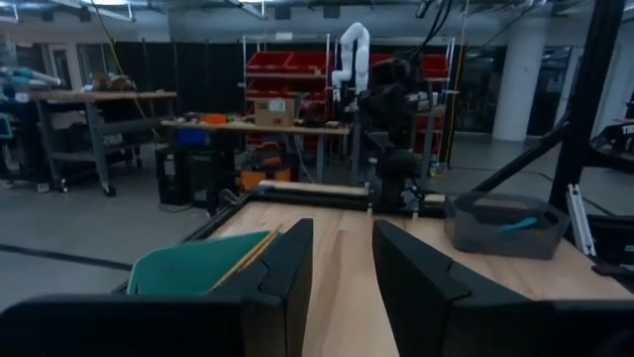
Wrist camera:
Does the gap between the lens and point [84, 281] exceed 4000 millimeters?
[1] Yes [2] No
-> 2
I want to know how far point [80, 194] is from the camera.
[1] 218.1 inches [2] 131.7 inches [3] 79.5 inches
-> 2
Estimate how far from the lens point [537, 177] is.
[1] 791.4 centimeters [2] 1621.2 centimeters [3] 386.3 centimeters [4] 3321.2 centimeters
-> 3
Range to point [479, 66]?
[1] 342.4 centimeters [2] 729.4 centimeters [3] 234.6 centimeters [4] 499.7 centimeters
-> 4
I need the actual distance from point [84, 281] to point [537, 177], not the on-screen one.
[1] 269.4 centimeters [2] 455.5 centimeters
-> 2
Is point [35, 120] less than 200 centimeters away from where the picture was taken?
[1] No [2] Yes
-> 1
